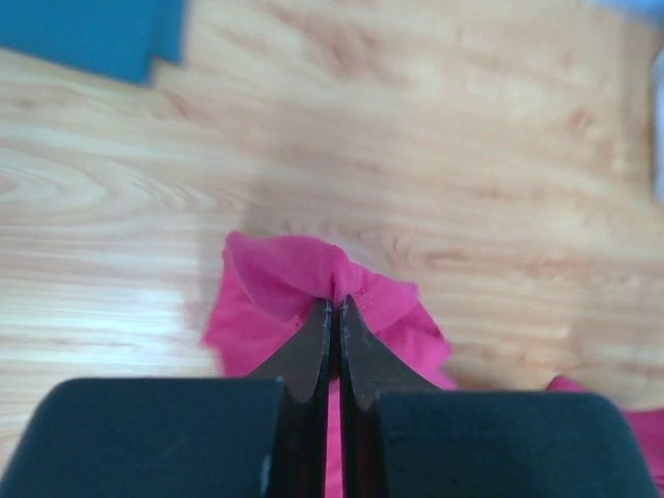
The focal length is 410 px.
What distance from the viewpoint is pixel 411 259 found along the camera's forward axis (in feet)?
1.38

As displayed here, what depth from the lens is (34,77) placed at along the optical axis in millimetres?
319

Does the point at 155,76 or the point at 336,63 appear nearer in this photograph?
the point at 155,76

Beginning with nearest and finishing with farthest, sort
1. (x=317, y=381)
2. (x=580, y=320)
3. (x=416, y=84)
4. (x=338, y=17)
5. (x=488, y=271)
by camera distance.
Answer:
(x=317, y=381) < (x=338, y=17) < (x=416, y=84) < (x=488, y=271) < (x=580, y=320)

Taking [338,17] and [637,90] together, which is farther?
[637,90]

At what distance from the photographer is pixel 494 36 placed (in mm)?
447

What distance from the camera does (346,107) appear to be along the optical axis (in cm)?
39.7

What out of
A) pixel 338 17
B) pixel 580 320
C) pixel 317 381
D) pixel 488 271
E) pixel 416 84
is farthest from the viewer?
pixel 580 320

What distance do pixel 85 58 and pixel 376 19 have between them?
0.27 m

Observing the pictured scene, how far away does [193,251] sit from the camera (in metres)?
0.36

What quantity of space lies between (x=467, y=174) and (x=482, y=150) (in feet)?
0.11

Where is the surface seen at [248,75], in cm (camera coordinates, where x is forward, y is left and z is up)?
(36.9, 8.3, 16.2)

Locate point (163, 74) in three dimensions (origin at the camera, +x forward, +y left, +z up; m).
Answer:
(0.348, 0.152, 0.154)

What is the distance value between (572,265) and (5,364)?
0.57 m

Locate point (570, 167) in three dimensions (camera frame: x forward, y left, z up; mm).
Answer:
(482, -277, 101)

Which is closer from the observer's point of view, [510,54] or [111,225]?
[111,225]

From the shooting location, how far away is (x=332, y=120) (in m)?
0.39

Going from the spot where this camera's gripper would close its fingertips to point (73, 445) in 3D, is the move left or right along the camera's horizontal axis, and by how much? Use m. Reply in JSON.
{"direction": "left", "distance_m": 0.019}

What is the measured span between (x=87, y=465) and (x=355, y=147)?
0.39m

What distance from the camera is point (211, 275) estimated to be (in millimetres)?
363

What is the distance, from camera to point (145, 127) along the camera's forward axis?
344 mm

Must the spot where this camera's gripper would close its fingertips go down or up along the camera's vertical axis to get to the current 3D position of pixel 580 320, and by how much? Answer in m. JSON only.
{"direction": "down", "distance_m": 0.063}

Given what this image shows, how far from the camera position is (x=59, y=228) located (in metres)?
0.33

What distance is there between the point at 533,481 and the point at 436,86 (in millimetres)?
450

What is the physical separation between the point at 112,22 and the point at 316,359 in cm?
34.5

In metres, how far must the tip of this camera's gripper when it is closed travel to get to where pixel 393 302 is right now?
0.05

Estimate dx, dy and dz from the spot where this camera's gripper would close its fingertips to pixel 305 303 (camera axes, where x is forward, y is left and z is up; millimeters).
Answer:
(7, 12, 1)
